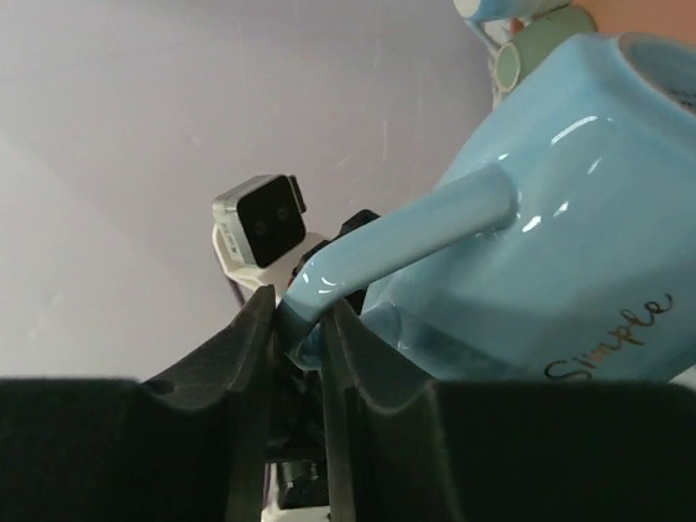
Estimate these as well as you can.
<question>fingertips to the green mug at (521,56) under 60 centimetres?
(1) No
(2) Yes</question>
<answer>(2)</answer>
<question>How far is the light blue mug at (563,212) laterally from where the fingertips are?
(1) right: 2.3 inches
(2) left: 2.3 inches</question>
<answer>(1)</answer>
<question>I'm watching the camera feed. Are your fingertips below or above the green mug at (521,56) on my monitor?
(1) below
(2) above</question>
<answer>(1)</answer>
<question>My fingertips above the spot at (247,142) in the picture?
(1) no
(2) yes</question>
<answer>(1)</answer>
